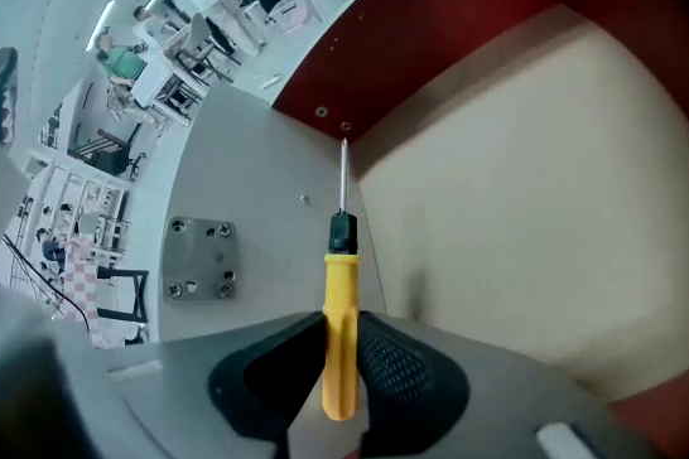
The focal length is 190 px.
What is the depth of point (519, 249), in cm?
9.9
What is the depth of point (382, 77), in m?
0.148
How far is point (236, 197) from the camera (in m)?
0.121
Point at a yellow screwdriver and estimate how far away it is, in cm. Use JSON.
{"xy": [340, 315], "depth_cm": 10.1}
